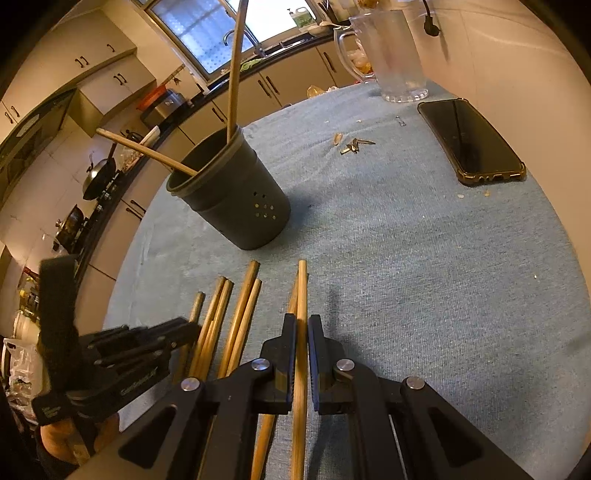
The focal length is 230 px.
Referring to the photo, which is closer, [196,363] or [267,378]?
[267,378]

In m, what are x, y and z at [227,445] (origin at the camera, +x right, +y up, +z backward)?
(-0.018, -0.046, -0.041)

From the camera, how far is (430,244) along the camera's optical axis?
14.4cm

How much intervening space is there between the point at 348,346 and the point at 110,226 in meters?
1.197

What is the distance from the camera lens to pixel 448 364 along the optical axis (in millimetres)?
102

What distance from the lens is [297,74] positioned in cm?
96.7

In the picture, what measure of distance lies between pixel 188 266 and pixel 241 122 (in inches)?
54.84

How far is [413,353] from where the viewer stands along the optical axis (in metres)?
0.117

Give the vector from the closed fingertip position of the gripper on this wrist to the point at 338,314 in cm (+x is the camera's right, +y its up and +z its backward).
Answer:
(2.6, 0.0, -2.2)

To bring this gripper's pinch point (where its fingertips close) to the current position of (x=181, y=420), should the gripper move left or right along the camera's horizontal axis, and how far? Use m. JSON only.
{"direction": "left", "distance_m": 0.035}

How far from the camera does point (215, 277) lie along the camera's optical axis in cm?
22.7

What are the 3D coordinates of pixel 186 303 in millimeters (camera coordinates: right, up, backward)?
(-127, -47, -230)

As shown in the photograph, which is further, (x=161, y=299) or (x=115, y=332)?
(x=161, y=299)

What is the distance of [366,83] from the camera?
322 millimetres

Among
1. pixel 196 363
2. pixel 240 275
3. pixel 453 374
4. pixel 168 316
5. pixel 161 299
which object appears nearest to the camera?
pixel 453 374

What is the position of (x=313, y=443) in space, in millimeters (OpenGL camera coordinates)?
(9, -118, -112)

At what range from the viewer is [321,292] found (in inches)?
6.51

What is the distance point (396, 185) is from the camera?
18.3 centimetres

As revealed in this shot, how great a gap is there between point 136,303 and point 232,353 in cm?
24.2

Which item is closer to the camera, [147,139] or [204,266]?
[204,266]

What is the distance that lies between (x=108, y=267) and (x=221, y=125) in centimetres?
113.6

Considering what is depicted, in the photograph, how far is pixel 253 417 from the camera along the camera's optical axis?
0.056 m

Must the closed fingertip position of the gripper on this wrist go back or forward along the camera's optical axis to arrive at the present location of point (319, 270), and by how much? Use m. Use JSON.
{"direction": "forward", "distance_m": 0.047}

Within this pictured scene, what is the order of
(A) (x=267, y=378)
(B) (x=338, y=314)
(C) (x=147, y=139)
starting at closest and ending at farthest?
(A) (x=267, y=378) < (B) (x=338, y=314) < (C) (x=147, y=139)

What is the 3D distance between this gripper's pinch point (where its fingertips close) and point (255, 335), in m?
0.060

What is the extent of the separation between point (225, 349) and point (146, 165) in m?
1.362

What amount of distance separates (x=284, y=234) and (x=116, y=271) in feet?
3.504
